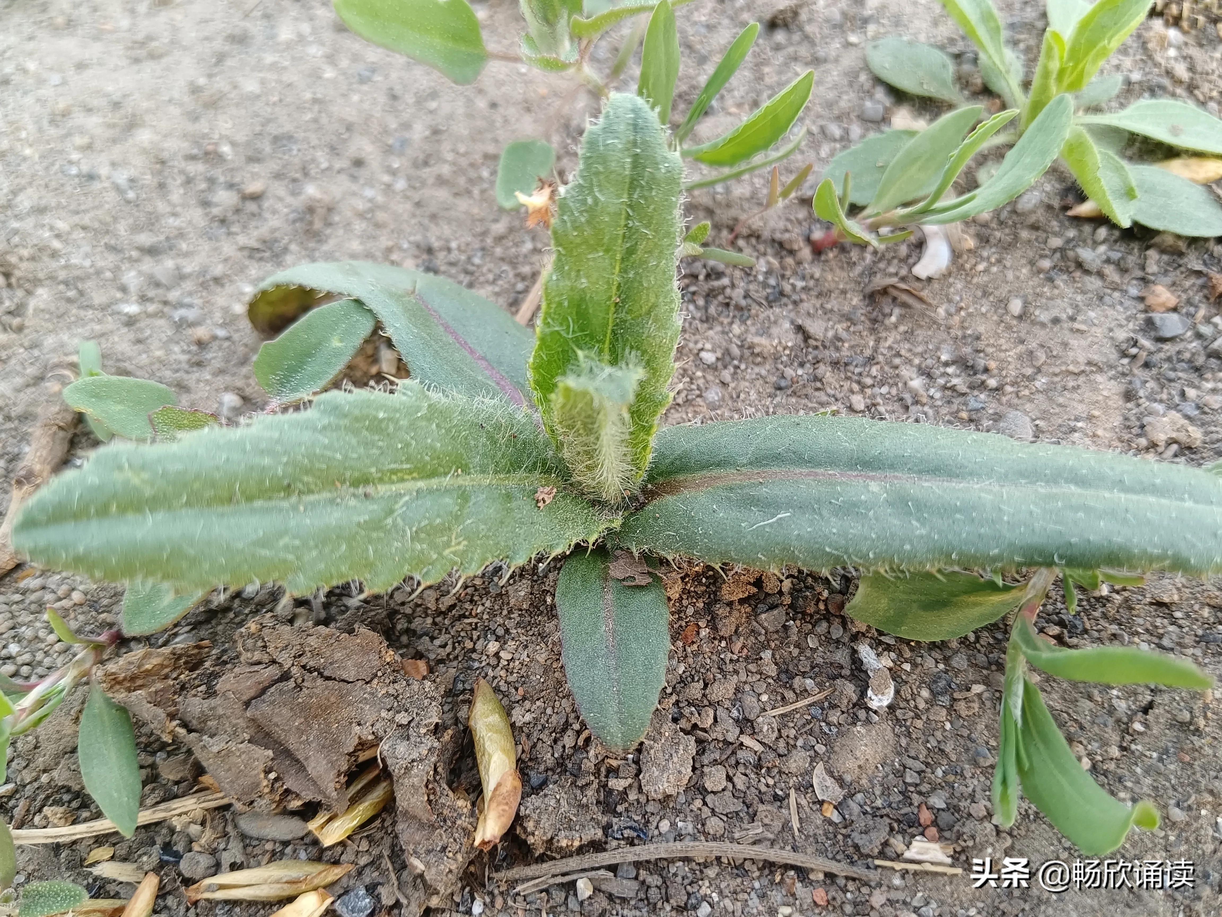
Input: How far from the camera would you say the dried seed pod at [494, 764] is? [centimeters] Tell me briefly.
Output: Looks like 11.5 cm.
Input: Length of the dried seed pod at [494, 764] (longest side)? [centimeters] Tell me briefly.
Output: Roughly 1.8 cm at its longest.
Input: From this photo, how wide is the dried seed pod at [494, 764]? [centimeters] Tell me briefly.
Output: Probably around 0.4 cm.
